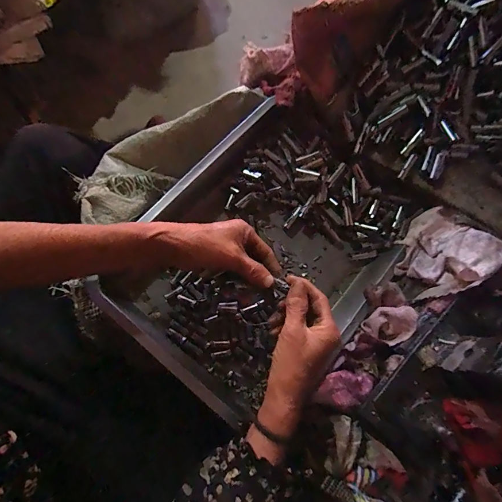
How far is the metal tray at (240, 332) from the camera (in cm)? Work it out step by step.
Opposite edges: (306, 146), (133, 341)
Physical size: about 33.7 cm
Size in the image = sqrt((306 - 133)^2 + (341 - 146)^2) = 261 px
Focal length: about 320 px
Depth = focal length * physical size / size in the image = 320 * 33.7 / 261 = 41.3 cm
